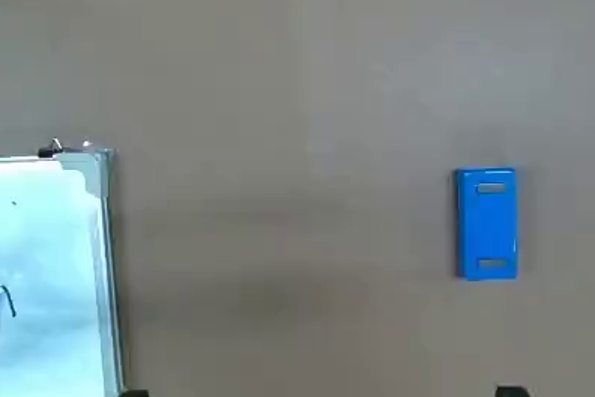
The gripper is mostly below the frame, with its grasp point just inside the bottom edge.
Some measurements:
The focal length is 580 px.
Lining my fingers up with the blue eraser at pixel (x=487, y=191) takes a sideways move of 0.127 m to the right.
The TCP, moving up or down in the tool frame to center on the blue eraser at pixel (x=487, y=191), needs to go 0.004 m up.
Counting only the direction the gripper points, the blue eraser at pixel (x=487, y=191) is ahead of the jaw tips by 0.402 m.
